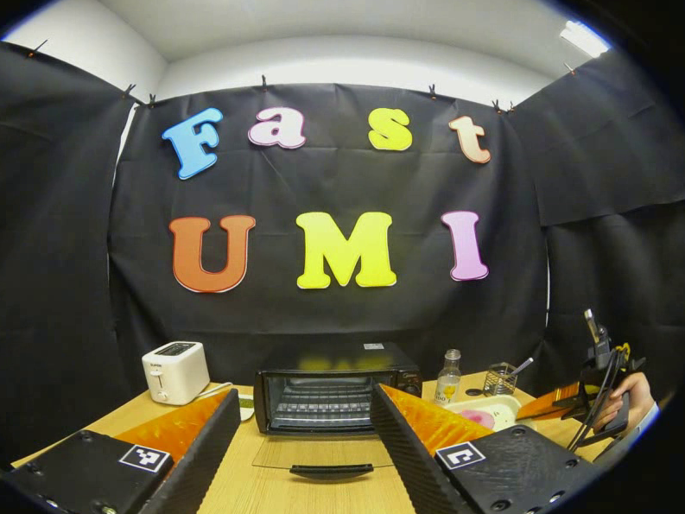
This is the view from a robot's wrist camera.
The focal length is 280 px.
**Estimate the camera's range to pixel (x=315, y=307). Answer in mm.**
865mm.

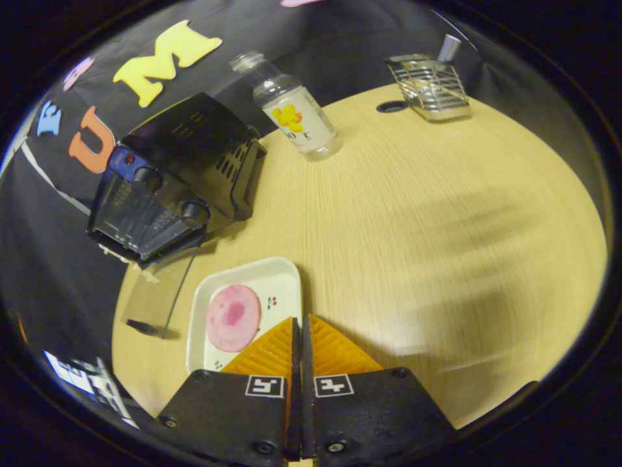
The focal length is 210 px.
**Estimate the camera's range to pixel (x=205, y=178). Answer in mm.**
225mm.

